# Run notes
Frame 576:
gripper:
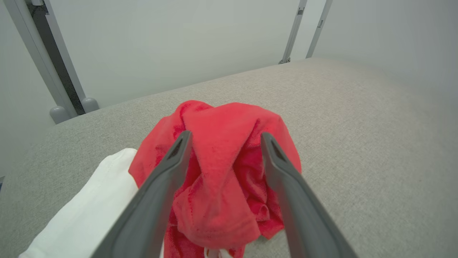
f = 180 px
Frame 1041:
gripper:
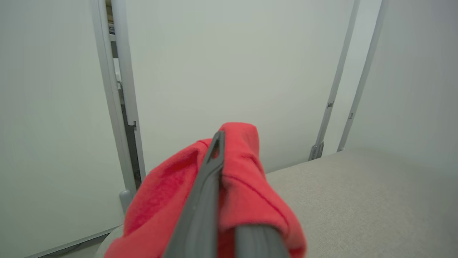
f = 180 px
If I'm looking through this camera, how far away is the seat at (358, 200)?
The seat at (358, 200) lies at roughly 473 mm from the camera.
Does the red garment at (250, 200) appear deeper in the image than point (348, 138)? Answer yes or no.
no
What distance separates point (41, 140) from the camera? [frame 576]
Point (41, 140) lies at roughly 258 mm from the camera.
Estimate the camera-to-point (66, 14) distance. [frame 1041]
Measured from the camera, point (66, 14) is 383 mm away.
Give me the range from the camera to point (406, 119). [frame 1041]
The camera is separated from point (406, 119) by 702 mm.
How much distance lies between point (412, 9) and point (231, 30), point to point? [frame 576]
The distance separating point (412, 9) and point (231, 30) is roughly 664 mm.
